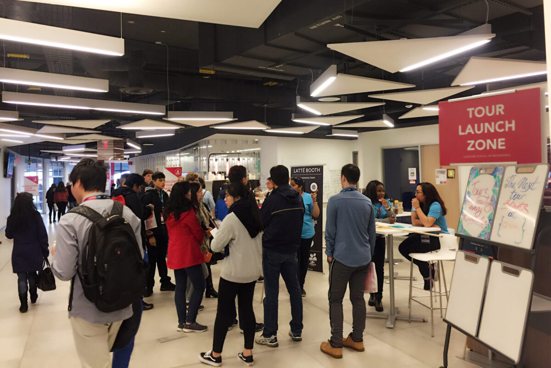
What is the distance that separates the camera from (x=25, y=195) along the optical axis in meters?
4.98

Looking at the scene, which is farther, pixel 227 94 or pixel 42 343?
pixel 227 94

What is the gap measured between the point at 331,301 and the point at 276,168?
1.40 meters

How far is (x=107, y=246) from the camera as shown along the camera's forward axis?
203 cm

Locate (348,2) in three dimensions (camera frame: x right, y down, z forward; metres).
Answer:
(0.75, -1.88, 3.89)

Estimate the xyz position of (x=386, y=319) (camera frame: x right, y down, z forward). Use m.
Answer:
(1.34, 1.63, 4.52)

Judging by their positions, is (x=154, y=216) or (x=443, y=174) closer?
(x=154, y=216)

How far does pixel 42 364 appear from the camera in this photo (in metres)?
3.50

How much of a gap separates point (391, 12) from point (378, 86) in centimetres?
117

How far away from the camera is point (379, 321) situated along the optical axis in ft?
14.7

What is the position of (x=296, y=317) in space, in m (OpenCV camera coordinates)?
(0.22, 1.38, 3.88)

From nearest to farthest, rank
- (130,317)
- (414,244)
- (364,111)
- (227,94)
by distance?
(130,317), (414,244), (227,94), (364,111)

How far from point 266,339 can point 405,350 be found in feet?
4.47

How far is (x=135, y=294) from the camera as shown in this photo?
84.0 inches

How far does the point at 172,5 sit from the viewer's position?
3.56 meters

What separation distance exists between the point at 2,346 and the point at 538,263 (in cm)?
519

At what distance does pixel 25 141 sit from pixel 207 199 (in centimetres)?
996

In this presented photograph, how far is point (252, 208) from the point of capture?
3.25 meters

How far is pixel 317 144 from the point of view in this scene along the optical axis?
12578mm

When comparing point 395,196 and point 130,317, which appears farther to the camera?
point 395,196

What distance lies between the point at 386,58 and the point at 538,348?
3180mm

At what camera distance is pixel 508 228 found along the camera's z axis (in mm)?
2676

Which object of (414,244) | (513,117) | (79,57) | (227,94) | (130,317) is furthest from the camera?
(227,94)
